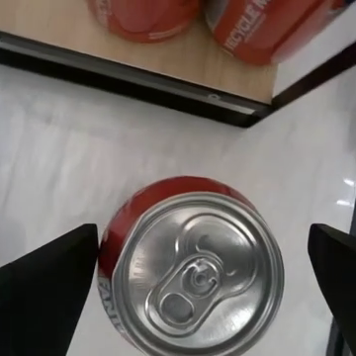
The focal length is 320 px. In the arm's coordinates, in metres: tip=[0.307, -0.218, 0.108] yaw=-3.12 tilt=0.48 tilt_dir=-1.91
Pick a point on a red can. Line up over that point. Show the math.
Red can: pixel (193, 267)
Spot straight below the gripper: (200, 237)
Gap right in the picture ≈ -0.005 m
Gap up in the picture ≈ -0.009 m
Picture right, in the arm's axes = (cos(yaw), sin(yaw)) = (cos(-3.12), sin(-3.12)) = (-1.000, -0.022)
Picture up, in the arm's axes = (-sin(yaw), cos(yaw)) = (0.022, -1.000)
Move = gap right · picture right + gap up · picture up = -0.005 · (-1.000, -0.022) + (-0.009) · (0.022, -1.000) = (0.005, 0.009) m
Goal = tip + move = (0.307, -0.218) + (0.005, 0.009) = (0.312, -0.209) m
Distance to move = √(0.005² + 0.009²) = 0.010 m
Lined up before the move (within 0.02 m)? 0.010 < 0.02, so yes
